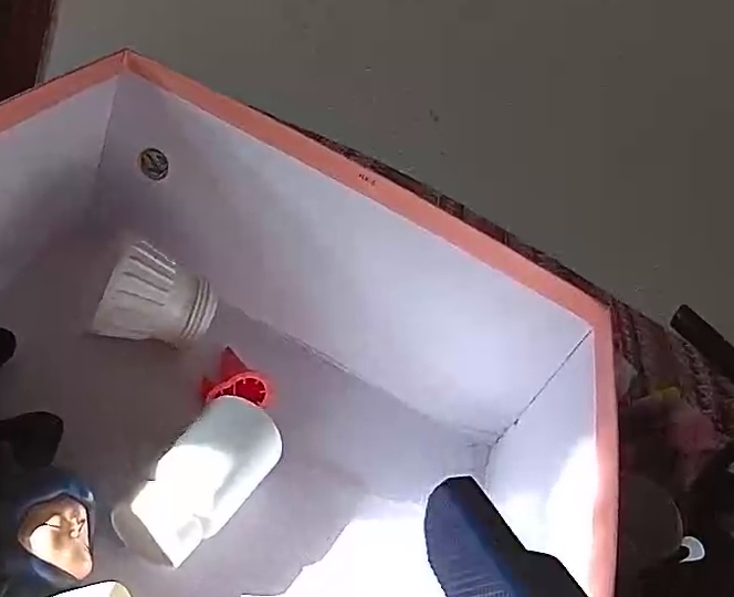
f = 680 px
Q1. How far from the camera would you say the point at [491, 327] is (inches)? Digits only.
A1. 14.5

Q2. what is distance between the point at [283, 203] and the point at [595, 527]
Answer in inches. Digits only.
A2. 9.0

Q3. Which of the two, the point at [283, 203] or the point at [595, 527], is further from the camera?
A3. point at [283, 203]

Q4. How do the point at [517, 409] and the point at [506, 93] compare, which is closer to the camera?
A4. point at [517, 409]

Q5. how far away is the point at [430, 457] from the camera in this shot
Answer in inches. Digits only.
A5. 15.6

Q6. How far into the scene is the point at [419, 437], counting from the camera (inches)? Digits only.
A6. 15.9

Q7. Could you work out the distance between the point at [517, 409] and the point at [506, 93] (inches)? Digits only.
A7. 16.5

